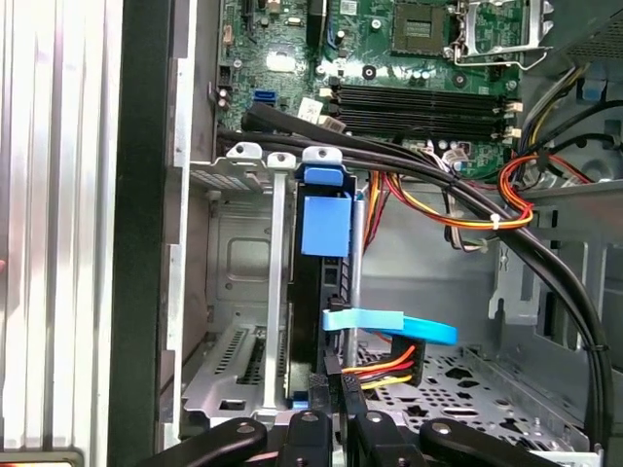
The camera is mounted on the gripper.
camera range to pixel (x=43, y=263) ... 32.0 cm
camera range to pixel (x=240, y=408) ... 18.1 cm
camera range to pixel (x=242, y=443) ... 10.2 cm
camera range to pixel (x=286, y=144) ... 24.2 cm
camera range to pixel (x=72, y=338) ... 32.4 cm
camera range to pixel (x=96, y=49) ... 31.5 cm
